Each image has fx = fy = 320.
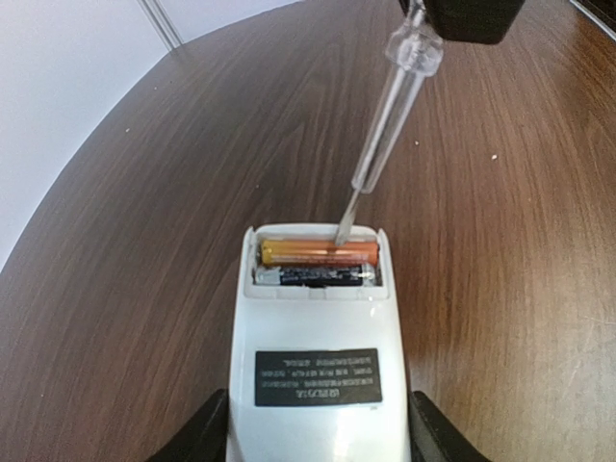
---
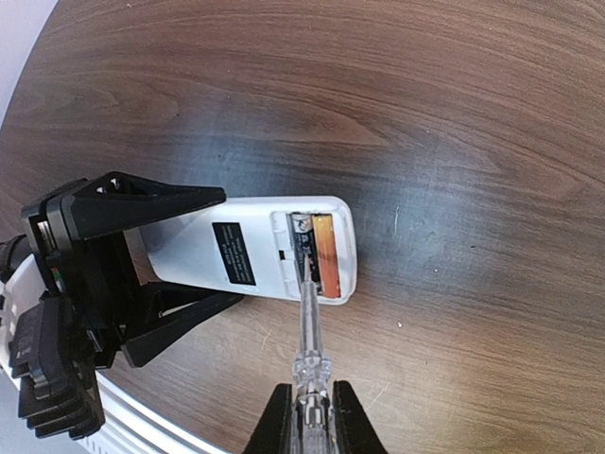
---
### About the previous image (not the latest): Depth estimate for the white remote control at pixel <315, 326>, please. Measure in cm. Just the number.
9.8

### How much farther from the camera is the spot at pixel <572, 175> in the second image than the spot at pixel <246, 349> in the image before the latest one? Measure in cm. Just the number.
8.3

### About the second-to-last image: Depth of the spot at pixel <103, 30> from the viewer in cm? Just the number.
43.5

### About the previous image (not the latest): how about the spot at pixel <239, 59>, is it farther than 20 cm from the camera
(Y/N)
Y

